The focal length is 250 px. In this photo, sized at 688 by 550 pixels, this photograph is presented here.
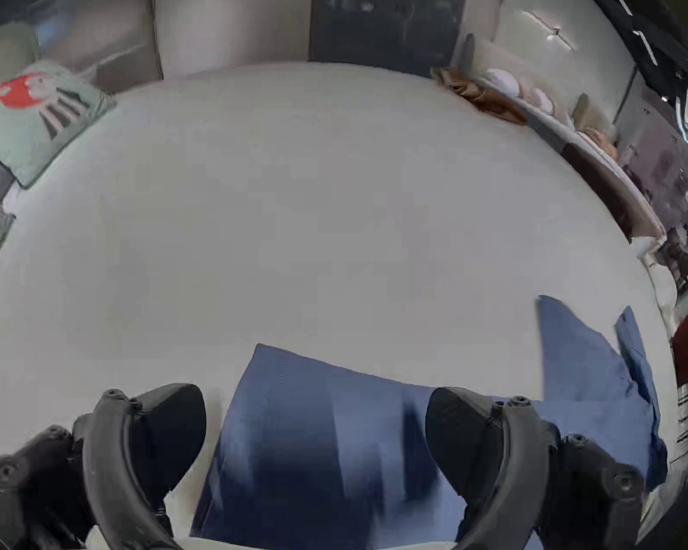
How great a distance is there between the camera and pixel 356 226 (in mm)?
211

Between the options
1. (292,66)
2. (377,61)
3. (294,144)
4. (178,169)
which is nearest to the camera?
(178,169)

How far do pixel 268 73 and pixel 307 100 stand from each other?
0.297 m

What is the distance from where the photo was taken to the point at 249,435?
0.357 feet

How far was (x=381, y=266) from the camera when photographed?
7.52 inches

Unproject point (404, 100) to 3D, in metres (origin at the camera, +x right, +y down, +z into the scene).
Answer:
(0.149, -0.397, 0.470)

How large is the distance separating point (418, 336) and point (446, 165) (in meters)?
0.256

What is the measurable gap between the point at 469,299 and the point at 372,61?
248.8 cm

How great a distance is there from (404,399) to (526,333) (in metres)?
0.132

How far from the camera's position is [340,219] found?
0.213 m

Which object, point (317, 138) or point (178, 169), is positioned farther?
point (317, 138)

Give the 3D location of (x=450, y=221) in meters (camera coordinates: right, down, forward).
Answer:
(0.109, -0.054, 0.236)

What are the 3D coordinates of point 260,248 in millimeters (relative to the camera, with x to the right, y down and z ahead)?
(-64, -20, 184)

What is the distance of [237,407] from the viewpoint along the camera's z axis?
4.67 inches

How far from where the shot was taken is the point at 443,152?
13.02 inches

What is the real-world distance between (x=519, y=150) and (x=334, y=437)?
2.141ft

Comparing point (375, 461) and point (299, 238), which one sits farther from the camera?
point (299, 238)

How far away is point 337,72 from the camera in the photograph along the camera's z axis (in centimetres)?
58.2

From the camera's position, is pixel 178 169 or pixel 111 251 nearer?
pixel 111 251

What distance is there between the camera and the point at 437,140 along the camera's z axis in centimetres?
35.4

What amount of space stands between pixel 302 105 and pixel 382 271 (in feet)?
1.185

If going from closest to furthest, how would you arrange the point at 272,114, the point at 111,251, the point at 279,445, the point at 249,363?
the point at 279,445
the point at 249,363
the point at 111,251
the point at 272,114

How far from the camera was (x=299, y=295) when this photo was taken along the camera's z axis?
16.7 cm
